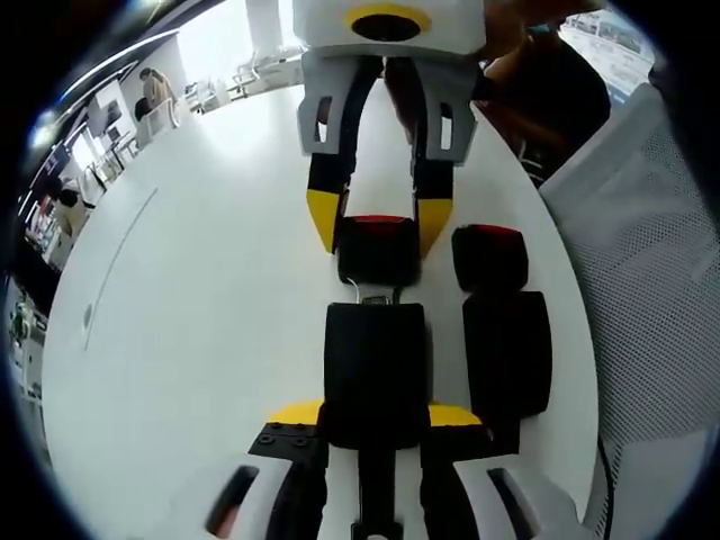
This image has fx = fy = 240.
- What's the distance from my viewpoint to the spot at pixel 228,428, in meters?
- ~0.108 meters
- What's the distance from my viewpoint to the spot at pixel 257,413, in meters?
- ~0.115 meters
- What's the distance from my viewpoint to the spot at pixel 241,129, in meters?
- ~0.296 meters
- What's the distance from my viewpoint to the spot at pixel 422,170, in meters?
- ~0.121 meters
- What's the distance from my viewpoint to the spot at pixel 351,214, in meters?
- ~0.183 meters
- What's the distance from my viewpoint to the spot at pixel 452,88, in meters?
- ~0.089 meters
